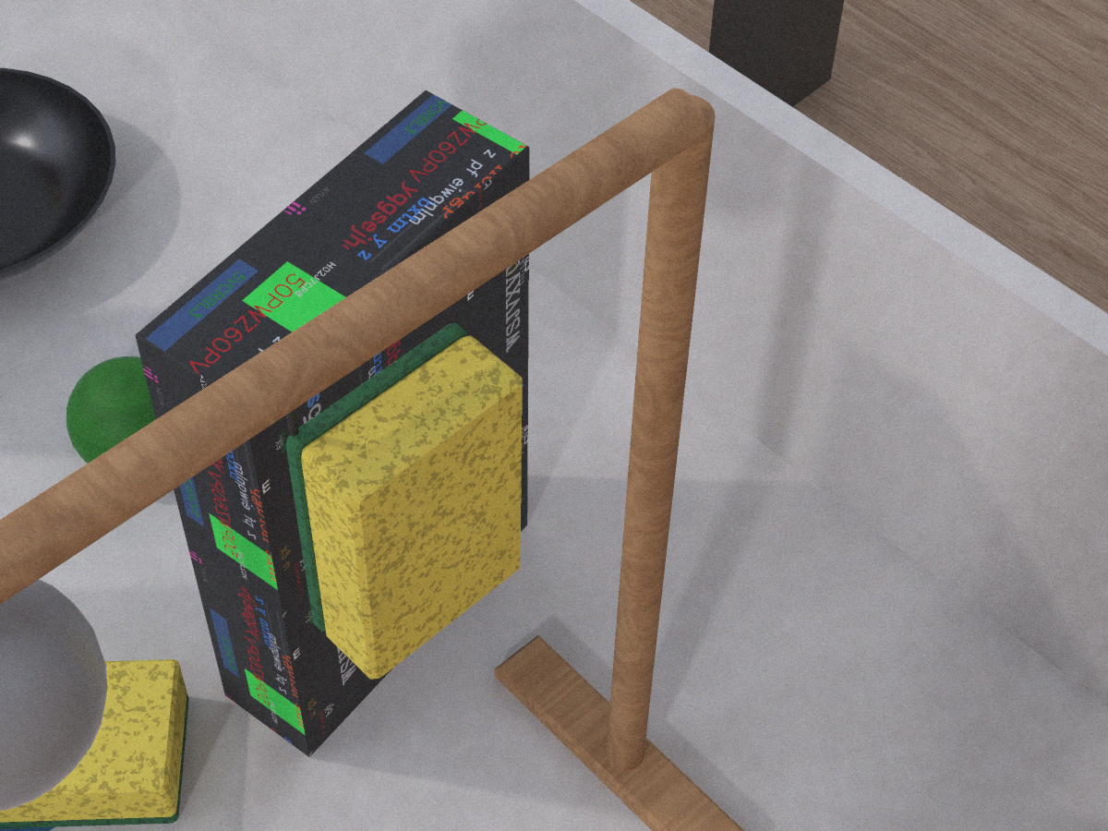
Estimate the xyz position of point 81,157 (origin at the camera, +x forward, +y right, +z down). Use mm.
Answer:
(1165, -292, -160)

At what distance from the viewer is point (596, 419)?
1.069 meters

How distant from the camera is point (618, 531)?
40.25 inches

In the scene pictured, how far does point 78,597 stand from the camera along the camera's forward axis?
39.03 inches

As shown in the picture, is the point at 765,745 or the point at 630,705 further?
the point at 765,745

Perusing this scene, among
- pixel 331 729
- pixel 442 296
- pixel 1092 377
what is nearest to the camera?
pixel 442 296

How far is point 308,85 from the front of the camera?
1.217m

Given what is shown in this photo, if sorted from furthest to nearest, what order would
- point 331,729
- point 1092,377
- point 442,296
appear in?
point 331,729 → point 1092,377 → point 442,296

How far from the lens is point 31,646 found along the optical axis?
1.616 ft

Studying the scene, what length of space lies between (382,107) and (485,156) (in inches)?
15.13

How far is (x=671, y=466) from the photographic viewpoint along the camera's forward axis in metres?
0.727

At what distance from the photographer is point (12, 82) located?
3.875ft

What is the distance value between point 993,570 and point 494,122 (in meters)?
0.374

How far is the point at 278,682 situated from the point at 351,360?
0.400m

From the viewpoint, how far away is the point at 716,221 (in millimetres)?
969

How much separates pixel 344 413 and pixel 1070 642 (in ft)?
1.736

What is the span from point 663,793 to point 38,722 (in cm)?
47.4

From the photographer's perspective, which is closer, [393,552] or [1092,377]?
[393,552]

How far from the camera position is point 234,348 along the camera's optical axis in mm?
728

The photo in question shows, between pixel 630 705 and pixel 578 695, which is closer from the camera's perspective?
pixel 630 705

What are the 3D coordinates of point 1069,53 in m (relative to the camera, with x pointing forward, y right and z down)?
(2.232, 0.611, -0.430)

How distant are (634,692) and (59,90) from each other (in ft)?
1.870

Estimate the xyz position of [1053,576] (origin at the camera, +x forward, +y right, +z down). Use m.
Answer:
(0.931, 0.247, 0.080)
